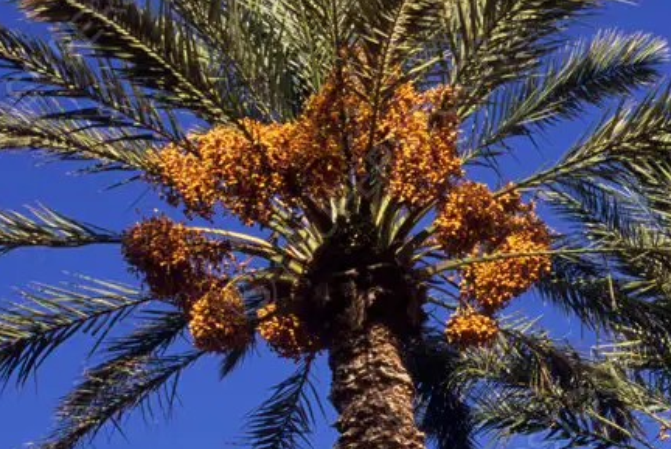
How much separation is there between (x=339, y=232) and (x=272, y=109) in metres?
1.01

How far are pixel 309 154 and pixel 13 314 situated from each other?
284cm

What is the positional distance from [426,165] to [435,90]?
62 centimetres

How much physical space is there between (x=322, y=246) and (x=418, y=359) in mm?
4216

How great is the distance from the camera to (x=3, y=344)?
14311 millimetres

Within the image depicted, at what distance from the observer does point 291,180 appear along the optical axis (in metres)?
13.2

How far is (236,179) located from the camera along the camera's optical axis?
13052 mm

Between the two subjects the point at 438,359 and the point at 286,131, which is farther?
the point at 438,359

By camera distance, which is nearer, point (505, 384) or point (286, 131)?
point (286, 131)

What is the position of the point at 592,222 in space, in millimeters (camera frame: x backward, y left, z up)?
(-16642, -2295, 14)

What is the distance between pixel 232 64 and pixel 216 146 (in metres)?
0.89

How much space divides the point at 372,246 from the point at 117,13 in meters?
2.45

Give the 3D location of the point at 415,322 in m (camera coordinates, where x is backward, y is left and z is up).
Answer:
(-13.87, -0.59, -0.72)

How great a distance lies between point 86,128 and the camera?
13924 mm

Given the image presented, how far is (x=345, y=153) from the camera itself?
43.3 ft

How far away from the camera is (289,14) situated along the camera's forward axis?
48.4 feet

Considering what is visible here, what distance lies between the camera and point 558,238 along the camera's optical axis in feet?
46.6

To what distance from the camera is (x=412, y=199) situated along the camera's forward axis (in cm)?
1326

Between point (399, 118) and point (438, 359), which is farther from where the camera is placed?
point (438, 359)

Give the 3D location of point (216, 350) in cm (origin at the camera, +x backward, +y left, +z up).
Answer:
(-1331, 83, -89)

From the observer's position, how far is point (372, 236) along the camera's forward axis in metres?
13.6
